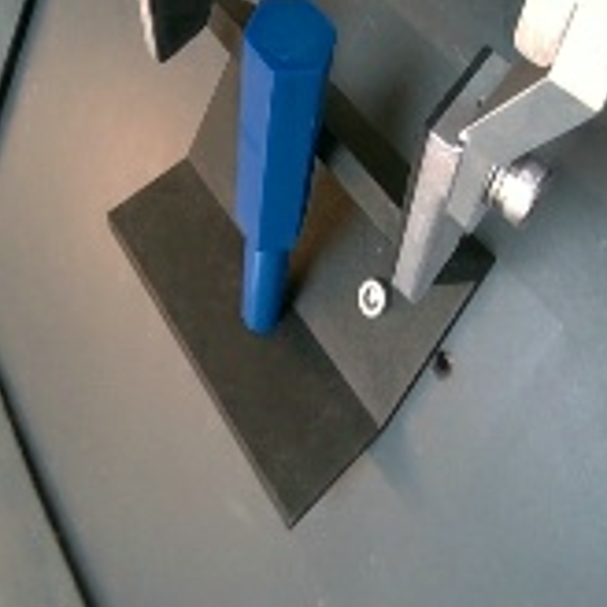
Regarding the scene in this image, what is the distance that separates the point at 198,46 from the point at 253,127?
0.406ft

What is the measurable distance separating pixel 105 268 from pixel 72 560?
0.406 feet

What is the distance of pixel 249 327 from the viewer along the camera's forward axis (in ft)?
0.699

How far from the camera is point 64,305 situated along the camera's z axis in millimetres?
310

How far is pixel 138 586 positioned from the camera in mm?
284

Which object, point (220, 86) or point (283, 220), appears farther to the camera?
point (220, 86)

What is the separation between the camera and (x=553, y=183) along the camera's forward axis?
0.178 meters

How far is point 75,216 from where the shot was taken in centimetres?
30.1

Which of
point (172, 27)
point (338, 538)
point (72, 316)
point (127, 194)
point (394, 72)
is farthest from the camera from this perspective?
point (72, 316)

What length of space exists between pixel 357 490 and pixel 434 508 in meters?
0.029

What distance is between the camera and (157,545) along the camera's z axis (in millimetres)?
276

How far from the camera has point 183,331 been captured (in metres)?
0.211

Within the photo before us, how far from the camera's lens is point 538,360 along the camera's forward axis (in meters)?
0.182

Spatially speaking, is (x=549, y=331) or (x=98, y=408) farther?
(x=98, y=408)

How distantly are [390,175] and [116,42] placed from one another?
176 mm

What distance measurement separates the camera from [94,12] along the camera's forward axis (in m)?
0.288

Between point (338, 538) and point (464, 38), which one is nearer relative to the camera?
point (464, 38)

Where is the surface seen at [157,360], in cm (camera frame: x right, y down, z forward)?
(-7.0, 2.0, 27.1)

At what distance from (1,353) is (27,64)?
13.3 centimetres

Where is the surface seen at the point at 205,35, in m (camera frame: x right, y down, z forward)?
(-0.043, -0.089, 0.248)

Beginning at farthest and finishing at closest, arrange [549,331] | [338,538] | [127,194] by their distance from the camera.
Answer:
[127,194] → [338,538] → [549,331]

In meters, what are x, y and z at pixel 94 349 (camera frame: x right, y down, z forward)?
(-0.110, 0.018, 0.296)

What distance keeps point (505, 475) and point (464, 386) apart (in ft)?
0.077
